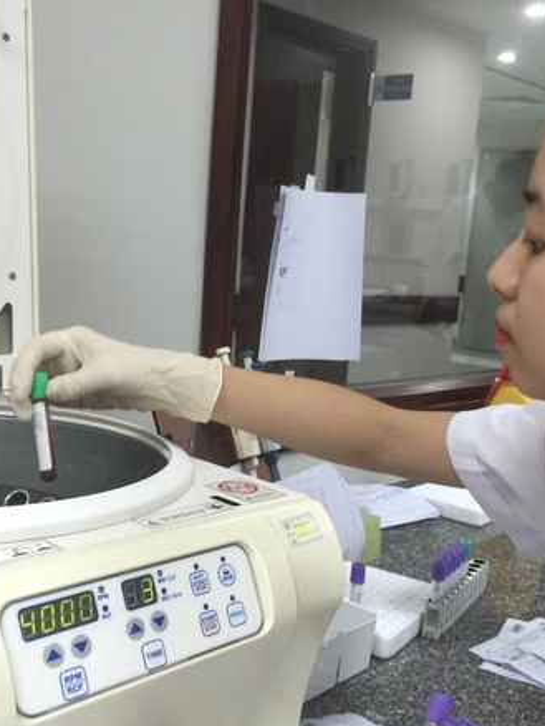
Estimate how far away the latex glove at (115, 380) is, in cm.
66.5
